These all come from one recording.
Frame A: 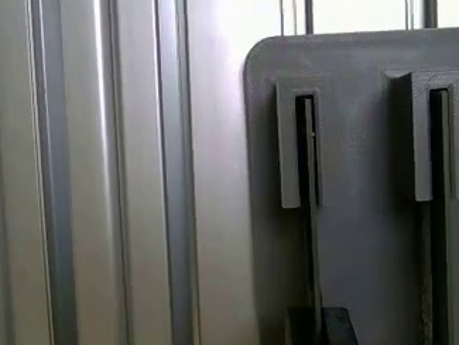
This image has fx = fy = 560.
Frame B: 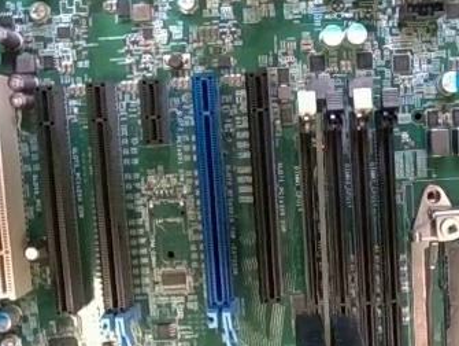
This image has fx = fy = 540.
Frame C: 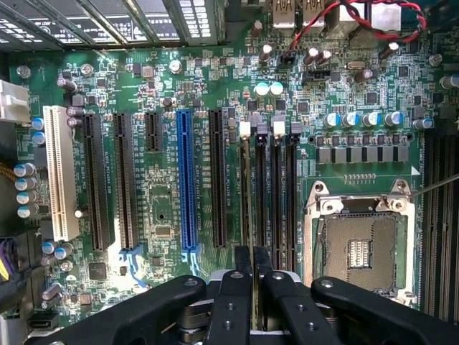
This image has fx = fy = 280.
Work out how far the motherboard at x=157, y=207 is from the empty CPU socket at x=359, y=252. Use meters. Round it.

Roughly 0.14 m.

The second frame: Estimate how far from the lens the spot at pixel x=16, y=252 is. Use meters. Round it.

Maybe 0.22 m.

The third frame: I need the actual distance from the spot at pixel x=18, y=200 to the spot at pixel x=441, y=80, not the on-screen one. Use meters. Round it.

I get 0.29 m.

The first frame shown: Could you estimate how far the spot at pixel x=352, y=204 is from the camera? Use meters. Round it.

The camera is 0.17 m from the spot at pixel x=352, y=204.

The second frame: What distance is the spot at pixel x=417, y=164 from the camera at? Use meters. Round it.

Around 0.21 m.

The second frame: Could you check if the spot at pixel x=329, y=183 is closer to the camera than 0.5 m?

yes

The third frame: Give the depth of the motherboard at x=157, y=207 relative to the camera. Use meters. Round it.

Approximately 0.20 m.

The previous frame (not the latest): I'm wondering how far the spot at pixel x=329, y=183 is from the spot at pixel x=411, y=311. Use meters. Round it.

Close to 0.06 m.

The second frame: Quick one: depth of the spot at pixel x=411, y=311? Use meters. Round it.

0.22 m.

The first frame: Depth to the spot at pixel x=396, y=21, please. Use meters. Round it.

0.17 m.

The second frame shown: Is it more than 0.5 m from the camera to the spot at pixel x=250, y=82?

no

